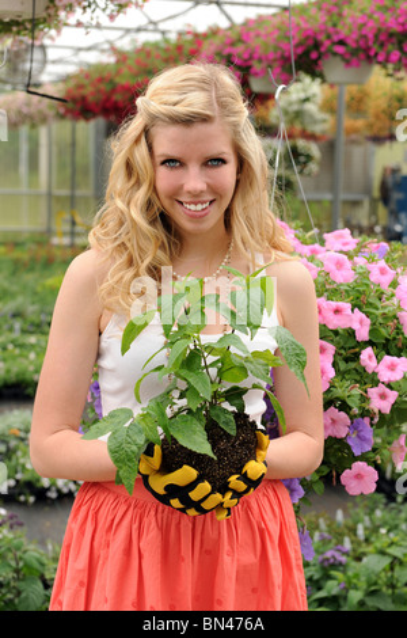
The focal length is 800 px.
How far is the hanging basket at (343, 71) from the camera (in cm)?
415.6
